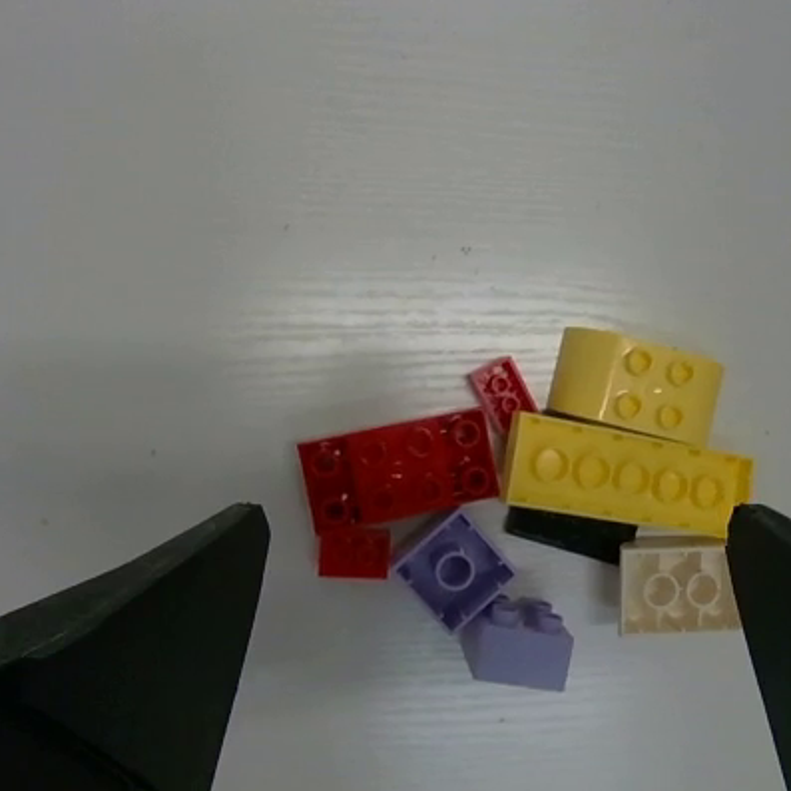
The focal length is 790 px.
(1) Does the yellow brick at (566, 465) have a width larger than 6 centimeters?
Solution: no
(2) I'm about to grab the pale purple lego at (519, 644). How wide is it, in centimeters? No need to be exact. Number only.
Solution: 4
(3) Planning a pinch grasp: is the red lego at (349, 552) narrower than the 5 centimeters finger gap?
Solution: yes
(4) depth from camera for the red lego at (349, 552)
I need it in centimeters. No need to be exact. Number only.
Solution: 27
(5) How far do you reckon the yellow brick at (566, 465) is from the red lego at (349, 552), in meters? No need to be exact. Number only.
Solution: 0.08
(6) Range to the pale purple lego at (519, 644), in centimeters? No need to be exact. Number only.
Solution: 26
